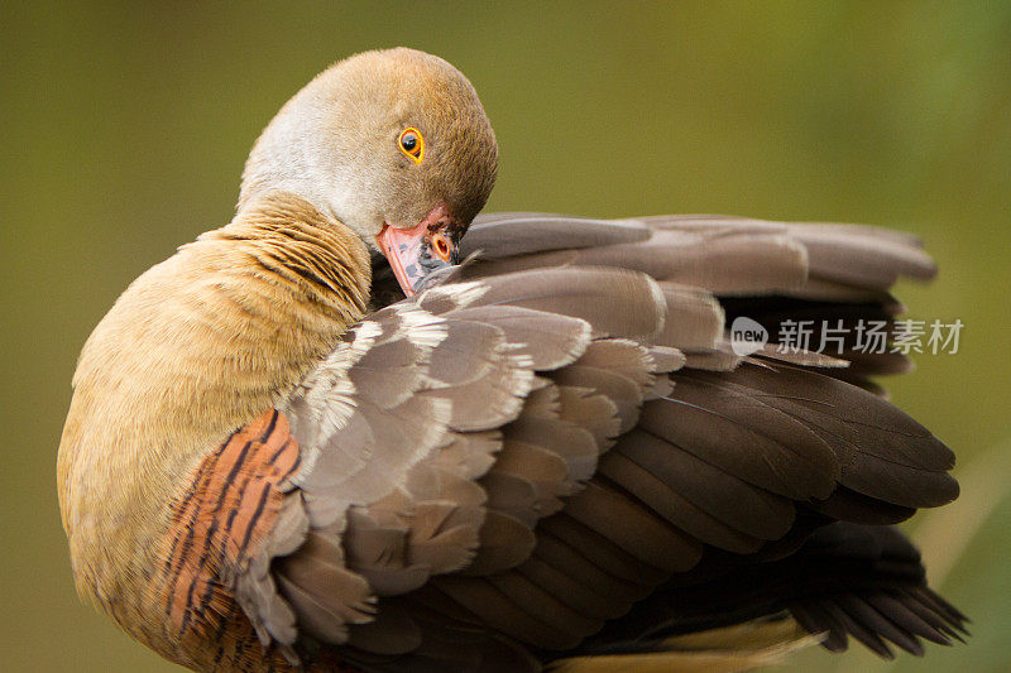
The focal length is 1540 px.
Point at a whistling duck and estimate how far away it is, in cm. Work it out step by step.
Position in the image: (488, 422)
Endpoints: (77, 384), (949, 466)
Size in pixels = sqrt((949 - 77)^2 + (466 - 384)^2) = 876 px
True size: about 23.0 cm
Depth = focal length * true size / size in pixels = 1540 * 23.0 / 876 = 40.4 cm
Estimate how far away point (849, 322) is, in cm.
47.3
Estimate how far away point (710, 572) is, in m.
0.416
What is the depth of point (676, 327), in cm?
41.0
